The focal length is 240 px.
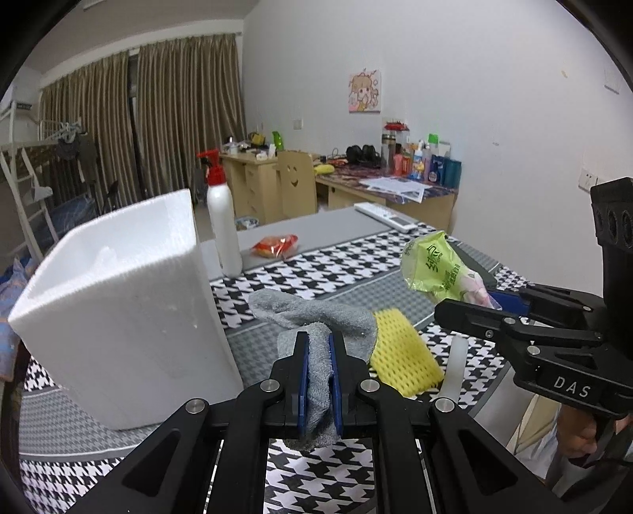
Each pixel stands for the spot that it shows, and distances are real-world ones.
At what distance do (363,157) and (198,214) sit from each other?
2448 mm

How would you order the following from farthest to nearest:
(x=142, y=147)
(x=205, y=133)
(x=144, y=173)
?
1. (x=205, y=133)
2. (x=144, y=173)
3. (x=142, y=147)

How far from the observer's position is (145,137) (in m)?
2.375

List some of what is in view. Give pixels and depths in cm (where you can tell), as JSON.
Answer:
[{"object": "white foam box", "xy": [119, 311], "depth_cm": 10.8}, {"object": "yellow foam net sleeve", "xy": [400, 352]}, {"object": "grey knitted sock", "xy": [317, 316], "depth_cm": 14.4}]

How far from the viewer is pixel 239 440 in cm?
5.4

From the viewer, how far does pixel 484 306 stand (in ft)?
0.387

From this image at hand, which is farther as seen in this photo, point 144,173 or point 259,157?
point 144,173

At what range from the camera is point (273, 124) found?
7.876 ft

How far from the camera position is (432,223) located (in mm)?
1031

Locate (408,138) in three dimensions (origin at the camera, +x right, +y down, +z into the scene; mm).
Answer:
(510, -771, 1158)

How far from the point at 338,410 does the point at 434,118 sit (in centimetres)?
139.2

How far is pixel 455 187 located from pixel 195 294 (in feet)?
4.117

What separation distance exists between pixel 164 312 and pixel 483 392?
0.301 metres

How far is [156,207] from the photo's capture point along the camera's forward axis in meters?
0.223

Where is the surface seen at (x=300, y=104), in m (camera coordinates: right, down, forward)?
(-0.166, -1.583, 1.863)

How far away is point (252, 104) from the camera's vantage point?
2.701m

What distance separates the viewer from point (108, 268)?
0.337ft

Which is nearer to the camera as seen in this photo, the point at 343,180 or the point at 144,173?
the point at 343,180
